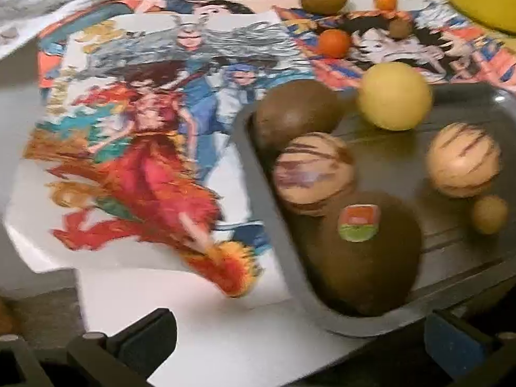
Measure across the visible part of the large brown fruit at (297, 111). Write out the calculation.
Actual size ~ 6.4 cm
Edges: (254, 128), (337, 96)
Apparent size = sqrt((337 - 254)**2 + (128 - 96)**2) = 89 px
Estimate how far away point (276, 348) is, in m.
0.194
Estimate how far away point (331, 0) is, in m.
0.438
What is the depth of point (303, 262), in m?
0.214
